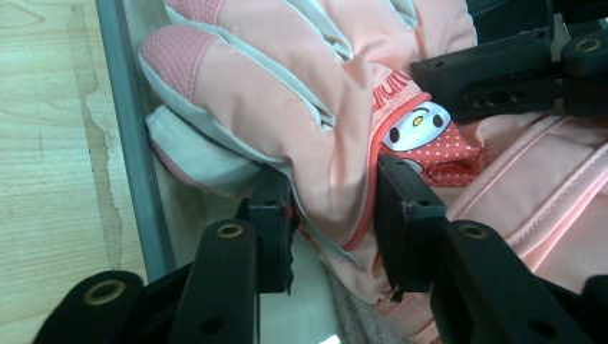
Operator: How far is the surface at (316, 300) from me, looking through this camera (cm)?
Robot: I'd say 16.6 cm.
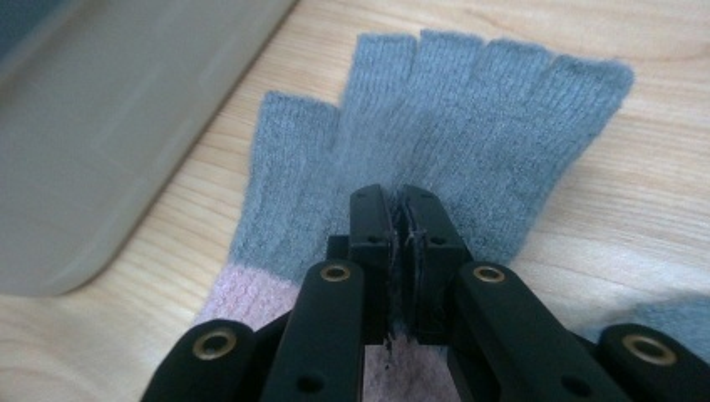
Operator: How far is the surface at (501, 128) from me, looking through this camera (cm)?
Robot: I'd say 10.4 cm.
